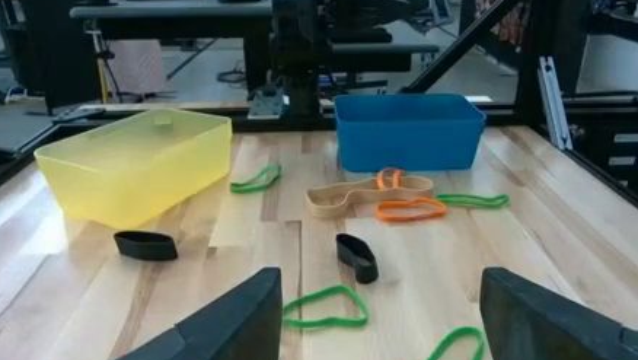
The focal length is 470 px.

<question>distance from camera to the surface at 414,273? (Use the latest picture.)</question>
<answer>15.7 inches</answer>
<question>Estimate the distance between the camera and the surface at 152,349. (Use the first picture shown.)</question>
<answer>2.7 inches</answer>
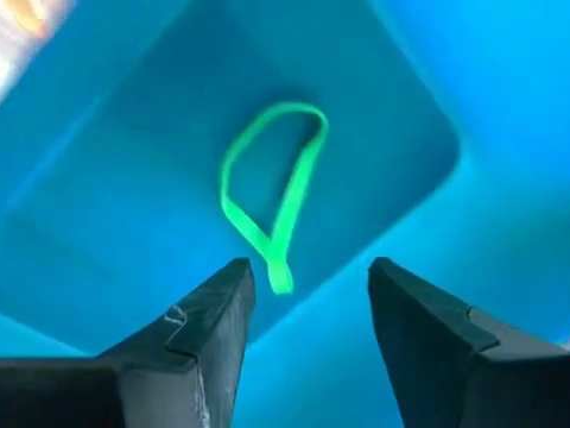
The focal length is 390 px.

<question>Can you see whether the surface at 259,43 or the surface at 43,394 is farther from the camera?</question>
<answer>the surface at 259,43</answer>
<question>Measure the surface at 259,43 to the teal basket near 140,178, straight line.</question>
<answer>2.2 inches</answer>
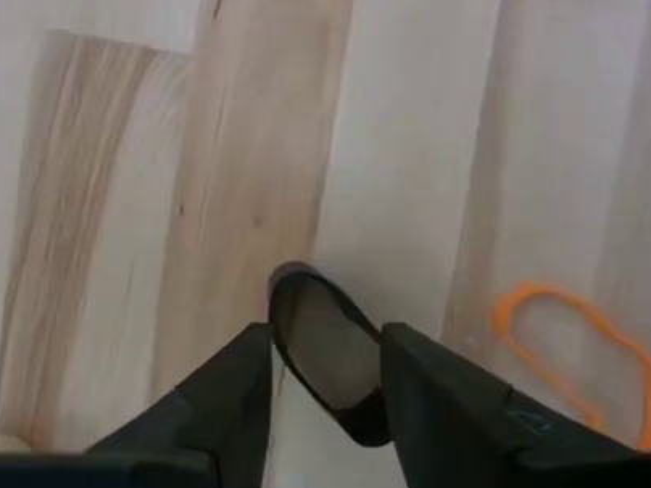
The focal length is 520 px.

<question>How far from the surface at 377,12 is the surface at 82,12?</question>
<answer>3.3 inches</answer>
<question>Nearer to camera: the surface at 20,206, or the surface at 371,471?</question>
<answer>the surface at 20,206</answer>
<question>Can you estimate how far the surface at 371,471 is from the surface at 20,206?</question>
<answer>5.3 inches</answer>
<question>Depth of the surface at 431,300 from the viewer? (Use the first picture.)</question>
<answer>14.3 inches</answer>
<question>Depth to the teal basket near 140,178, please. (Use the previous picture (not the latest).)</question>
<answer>4.9 inches</answer>
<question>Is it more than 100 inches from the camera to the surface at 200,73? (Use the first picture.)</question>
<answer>yes</answer>
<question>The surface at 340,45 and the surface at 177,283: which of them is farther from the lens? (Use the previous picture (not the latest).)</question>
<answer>the surface at 177,283</answer>
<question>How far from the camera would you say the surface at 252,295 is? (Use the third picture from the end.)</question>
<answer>3.5 inches</answer>
